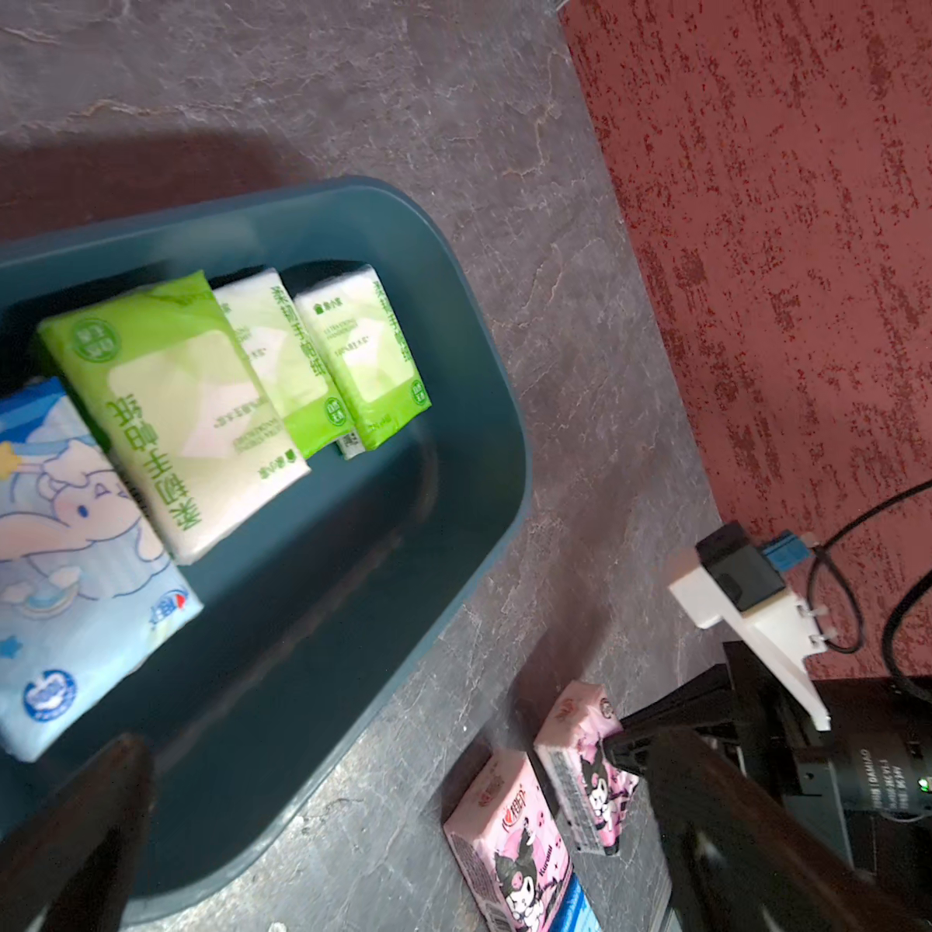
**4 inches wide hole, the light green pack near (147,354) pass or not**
yep

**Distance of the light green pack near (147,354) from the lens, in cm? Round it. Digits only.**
15

